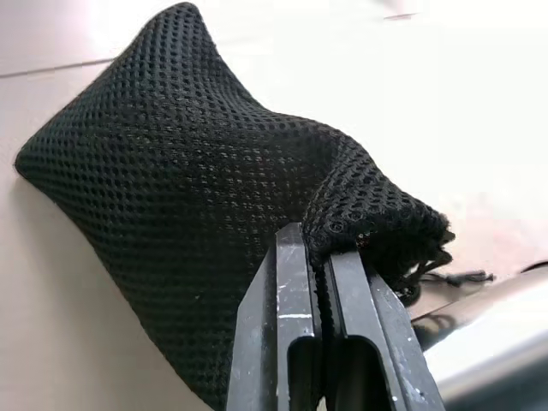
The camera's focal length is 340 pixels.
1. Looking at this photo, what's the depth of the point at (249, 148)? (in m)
It's roughly 0.115 m from the lens.
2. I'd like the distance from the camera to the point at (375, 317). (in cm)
5.9 cm.
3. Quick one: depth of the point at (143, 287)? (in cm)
Roughly 11.4 cm from the viewpoint.
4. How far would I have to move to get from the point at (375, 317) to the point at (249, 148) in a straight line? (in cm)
They're about 7.3 cm apart.
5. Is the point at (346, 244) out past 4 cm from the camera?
yes
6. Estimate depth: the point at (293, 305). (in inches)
2.4 in.
